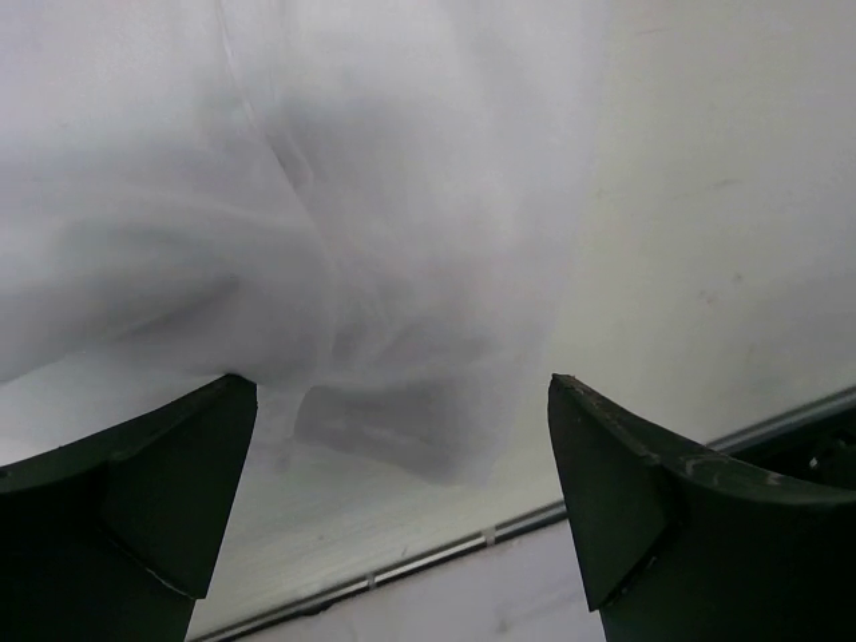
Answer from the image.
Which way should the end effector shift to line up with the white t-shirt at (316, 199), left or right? left
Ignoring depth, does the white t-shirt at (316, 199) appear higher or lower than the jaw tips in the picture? Higher
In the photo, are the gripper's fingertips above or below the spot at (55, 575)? Above
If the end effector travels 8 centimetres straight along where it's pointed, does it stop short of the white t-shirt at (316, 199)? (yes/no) No
